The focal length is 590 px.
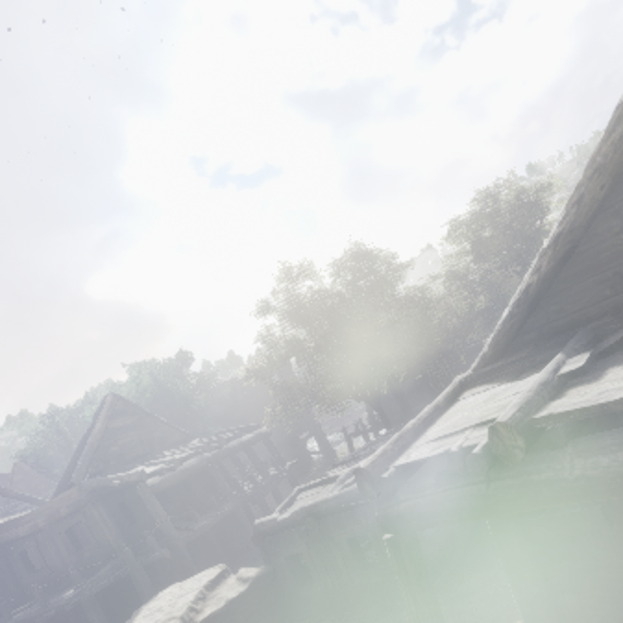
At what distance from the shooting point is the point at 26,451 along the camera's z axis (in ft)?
209

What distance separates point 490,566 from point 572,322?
909 centimetres

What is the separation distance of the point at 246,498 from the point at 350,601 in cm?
1224

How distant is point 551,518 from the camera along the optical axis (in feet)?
23.8

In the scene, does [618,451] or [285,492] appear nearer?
[618,451]

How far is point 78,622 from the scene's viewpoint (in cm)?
2151

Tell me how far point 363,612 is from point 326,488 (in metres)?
4.09

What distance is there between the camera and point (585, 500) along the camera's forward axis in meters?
4.68

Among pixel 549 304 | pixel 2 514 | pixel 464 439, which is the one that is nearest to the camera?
pixel 464 439

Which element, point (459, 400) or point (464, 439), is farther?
point (459, 400)

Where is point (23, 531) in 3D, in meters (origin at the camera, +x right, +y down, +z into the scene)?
(-10.51, 8.30, 22.36)

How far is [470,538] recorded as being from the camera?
48.0ft

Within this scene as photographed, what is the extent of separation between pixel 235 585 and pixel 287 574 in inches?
55.4

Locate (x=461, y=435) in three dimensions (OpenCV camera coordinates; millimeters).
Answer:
(1676, 1407, 6308)

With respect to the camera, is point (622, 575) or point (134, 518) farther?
point (134, 518)

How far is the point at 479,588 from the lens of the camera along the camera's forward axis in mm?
12275

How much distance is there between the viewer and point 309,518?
585 inches

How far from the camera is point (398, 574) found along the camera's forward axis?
21.9 ft

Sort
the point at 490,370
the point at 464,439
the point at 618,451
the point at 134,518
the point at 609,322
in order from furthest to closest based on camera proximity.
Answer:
the point at 134,518 > the point at 490,370 > the point at 609,322 > the point at 464,439 > the point at 618,451

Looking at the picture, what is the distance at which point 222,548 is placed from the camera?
2643cm

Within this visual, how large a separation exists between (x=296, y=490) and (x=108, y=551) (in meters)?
8.18

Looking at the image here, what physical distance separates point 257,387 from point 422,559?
3933 centimetres

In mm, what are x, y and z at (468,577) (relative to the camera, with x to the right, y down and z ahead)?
(3734, 6390, 12936)
